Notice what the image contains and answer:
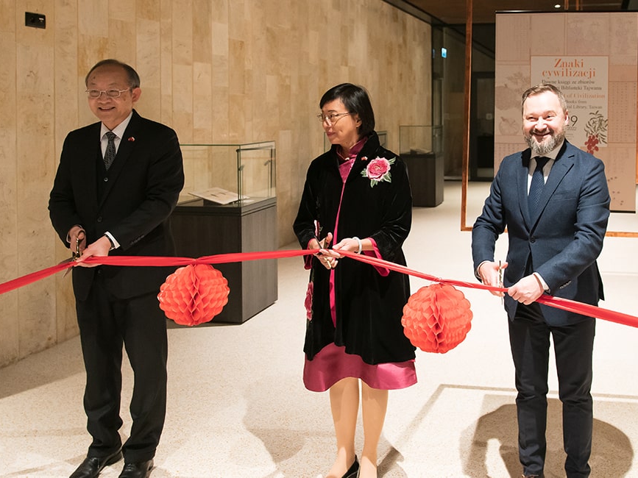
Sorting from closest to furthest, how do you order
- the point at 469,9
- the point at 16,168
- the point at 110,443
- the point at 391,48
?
the point at 110,443 → the point at 16,168 → the point at 469,9 → the point at 391,48

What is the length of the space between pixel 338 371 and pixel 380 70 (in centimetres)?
1384

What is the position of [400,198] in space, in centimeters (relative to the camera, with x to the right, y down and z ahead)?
(33, -16, 354)

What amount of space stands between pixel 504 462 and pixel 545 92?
1757 mm

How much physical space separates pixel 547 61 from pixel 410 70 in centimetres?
1218

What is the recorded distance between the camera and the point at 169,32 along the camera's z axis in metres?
8.06

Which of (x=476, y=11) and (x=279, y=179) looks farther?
(x=476, y=11)

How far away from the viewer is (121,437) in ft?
14.1

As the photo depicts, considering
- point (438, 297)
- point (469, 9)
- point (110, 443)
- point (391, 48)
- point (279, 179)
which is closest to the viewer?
point (438, 297)

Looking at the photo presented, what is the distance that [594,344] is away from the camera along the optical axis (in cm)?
629

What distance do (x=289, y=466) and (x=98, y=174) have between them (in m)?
1.58

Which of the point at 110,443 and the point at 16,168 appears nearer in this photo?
the point at 110,443

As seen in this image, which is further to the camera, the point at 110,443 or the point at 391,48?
the point at 391,48

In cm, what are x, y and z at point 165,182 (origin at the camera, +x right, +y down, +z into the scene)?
(-66, -24, 374)

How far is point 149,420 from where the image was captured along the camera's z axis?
3810 mm

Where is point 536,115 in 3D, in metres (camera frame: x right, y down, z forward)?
(0.84, -0.48, 3.36)

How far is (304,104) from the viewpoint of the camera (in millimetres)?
12132

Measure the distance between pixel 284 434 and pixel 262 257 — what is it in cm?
130

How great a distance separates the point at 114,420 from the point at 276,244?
3.89 metres

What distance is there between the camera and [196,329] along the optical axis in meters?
6.80

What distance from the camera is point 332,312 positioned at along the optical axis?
365cm

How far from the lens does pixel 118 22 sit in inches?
280

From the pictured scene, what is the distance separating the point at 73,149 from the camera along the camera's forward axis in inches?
148
